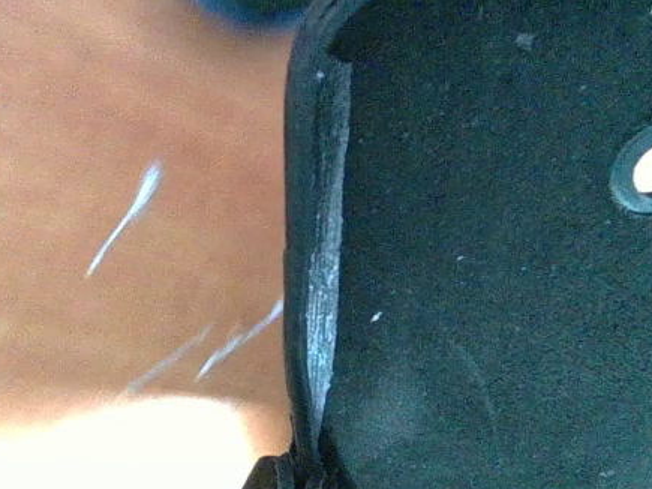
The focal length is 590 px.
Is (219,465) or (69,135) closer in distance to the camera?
(69,135)

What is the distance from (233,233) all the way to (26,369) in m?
0.040

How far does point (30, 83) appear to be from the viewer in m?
0.081

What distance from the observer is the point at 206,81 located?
9.1cm

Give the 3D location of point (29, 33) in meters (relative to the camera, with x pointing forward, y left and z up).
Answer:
(0.080, 0.041, 0.029)

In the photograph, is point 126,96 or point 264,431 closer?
point 126,96

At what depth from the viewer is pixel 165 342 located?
99mm

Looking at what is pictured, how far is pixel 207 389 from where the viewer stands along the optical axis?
0.104 metres

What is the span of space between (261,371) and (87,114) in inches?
2.12

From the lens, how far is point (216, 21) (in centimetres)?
9.0

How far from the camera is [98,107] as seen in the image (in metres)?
0.086

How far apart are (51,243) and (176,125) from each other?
0.026 meters

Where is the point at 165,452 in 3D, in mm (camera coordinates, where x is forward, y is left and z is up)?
(104, 29, -38)

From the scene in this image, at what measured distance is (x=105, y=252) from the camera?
0.299ft

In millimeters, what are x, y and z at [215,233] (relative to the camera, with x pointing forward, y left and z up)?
(98, 19, 2)

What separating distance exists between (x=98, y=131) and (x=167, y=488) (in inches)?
2.59

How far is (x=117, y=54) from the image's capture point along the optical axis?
0.279 feet

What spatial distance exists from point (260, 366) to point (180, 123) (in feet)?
0.150

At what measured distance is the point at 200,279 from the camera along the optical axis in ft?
0.325

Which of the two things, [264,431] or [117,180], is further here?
[264,431]
